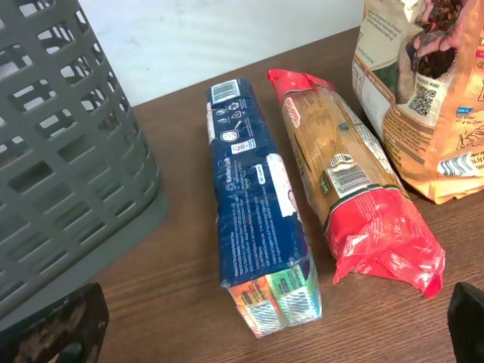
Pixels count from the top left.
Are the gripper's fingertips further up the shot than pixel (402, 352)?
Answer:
yes
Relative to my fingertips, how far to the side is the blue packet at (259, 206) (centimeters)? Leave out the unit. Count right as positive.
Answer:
-1.6
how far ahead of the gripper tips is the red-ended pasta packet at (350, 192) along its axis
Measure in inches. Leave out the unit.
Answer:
5.9
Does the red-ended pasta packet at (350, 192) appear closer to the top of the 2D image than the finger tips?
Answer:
yes
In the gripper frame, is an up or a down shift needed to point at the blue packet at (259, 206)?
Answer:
down
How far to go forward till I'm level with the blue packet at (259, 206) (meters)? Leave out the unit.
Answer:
0.126
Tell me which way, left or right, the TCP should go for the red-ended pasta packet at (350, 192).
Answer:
right
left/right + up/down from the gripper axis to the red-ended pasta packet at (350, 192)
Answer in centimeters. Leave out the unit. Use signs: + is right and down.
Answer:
5.1, 3.9
